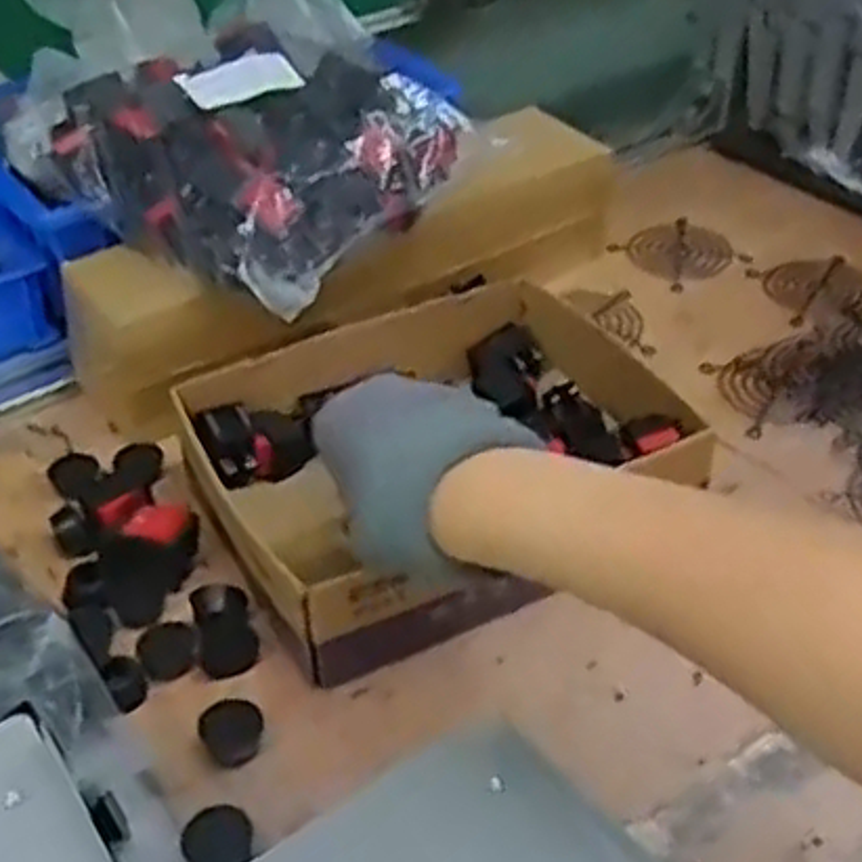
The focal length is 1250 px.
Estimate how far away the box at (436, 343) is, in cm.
59.3
